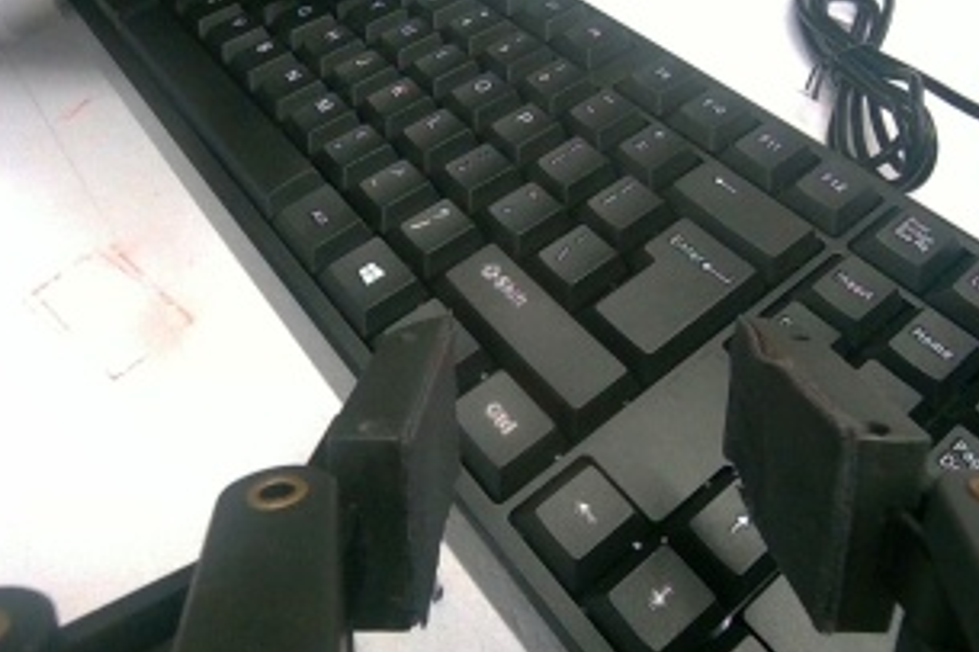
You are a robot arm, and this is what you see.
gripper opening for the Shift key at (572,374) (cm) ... 1.6
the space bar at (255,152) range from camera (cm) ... 18.5
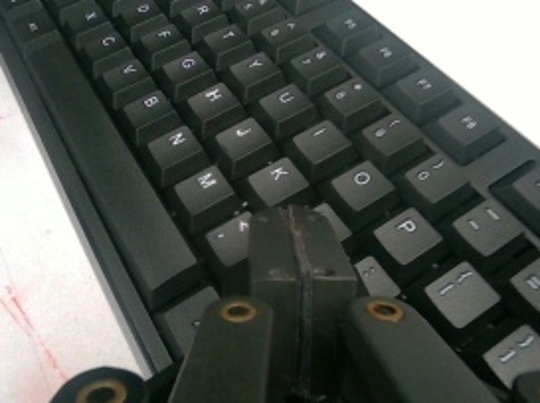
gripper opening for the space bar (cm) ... 1.7
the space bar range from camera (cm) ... 11.4
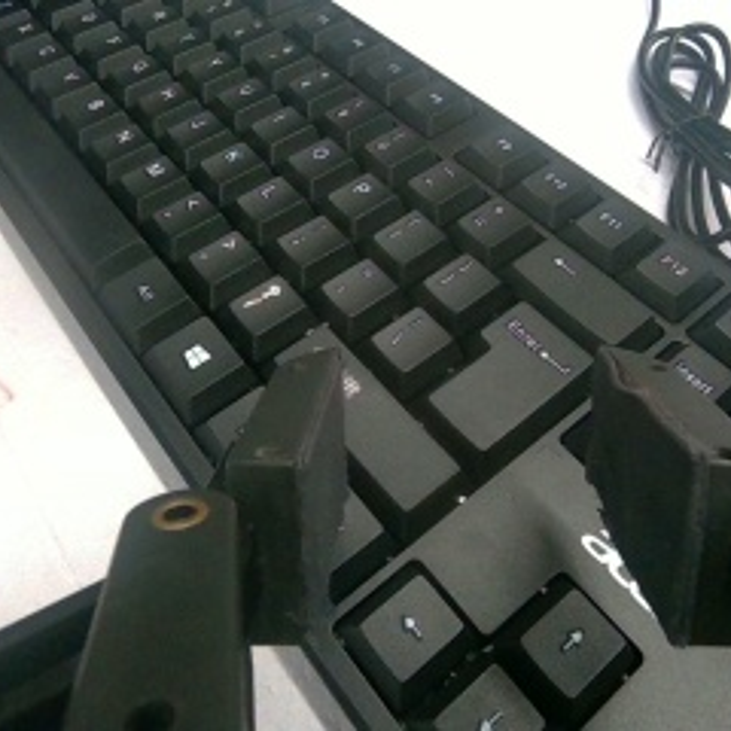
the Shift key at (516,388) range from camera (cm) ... 13.7
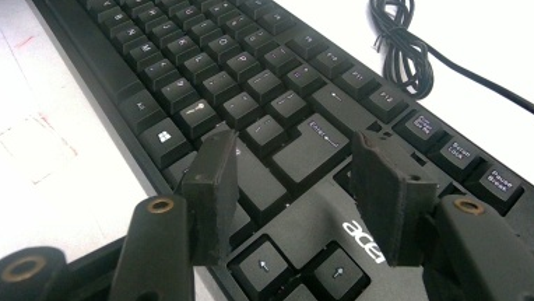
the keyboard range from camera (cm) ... 16.6
